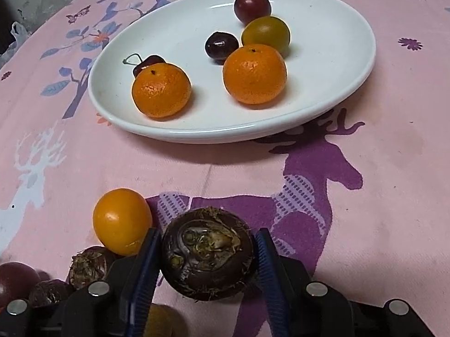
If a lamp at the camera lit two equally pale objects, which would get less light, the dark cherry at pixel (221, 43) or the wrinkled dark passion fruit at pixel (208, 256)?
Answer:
the dark cherry
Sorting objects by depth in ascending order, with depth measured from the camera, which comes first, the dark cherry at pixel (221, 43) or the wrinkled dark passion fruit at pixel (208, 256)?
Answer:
the wrinkled dark passion fruit
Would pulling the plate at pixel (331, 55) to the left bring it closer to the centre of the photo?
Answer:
yes
